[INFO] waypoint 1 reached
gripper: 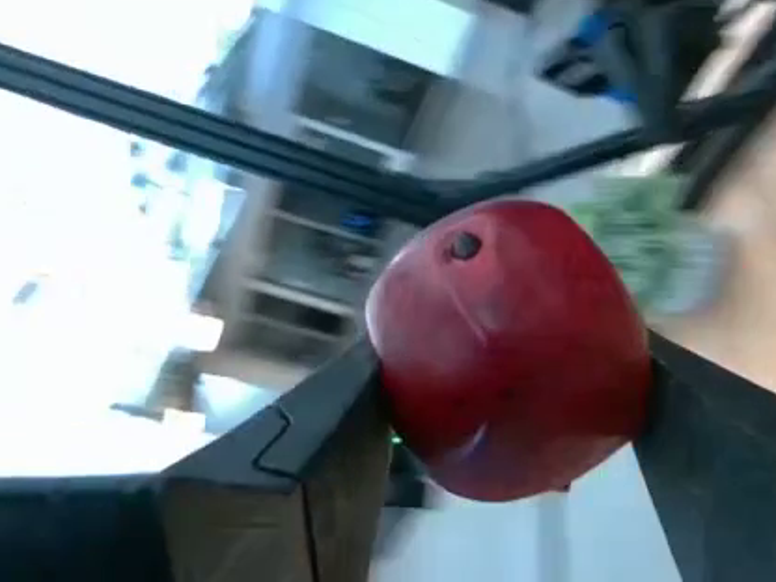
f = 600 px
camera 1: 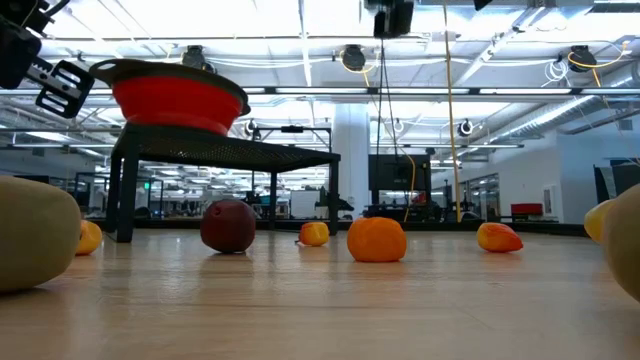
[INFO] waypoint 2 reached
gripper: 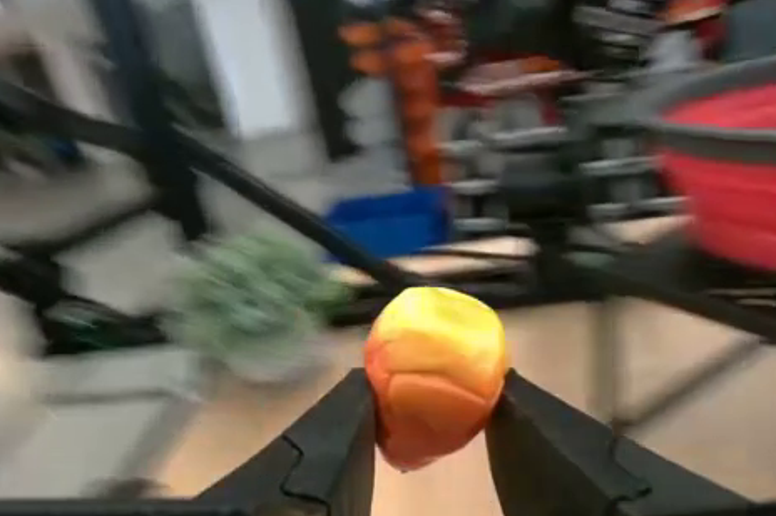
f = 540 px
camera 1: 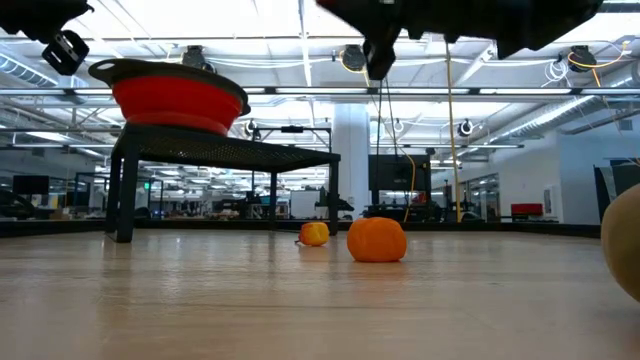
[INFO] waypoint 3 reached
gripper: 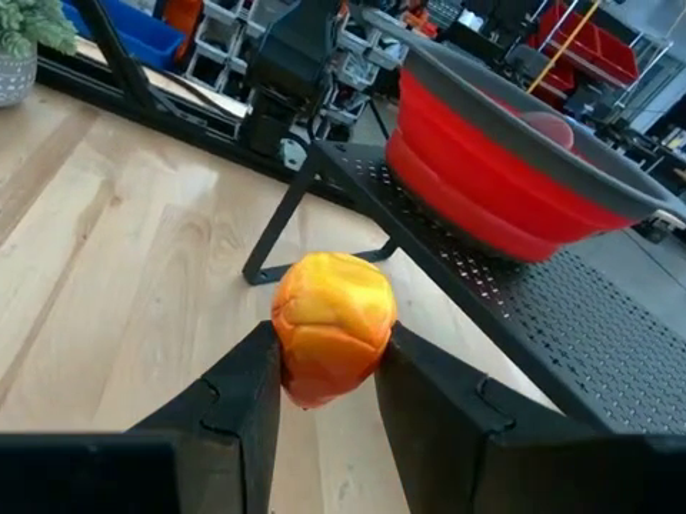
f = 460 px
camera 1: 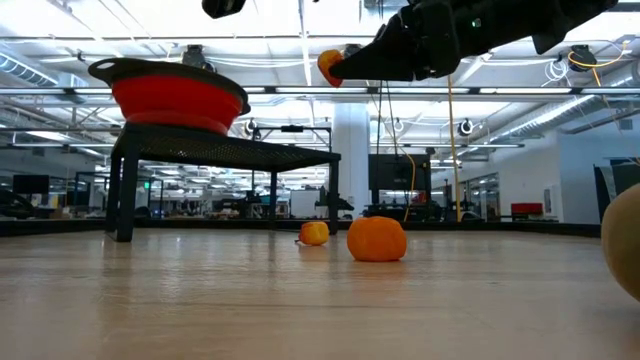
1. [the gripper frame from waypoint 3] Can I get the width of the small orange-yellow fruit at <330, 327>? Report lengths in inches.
0.9 in
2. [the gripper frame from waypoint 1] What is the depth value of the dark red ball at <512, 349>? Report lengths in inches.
3.1 in
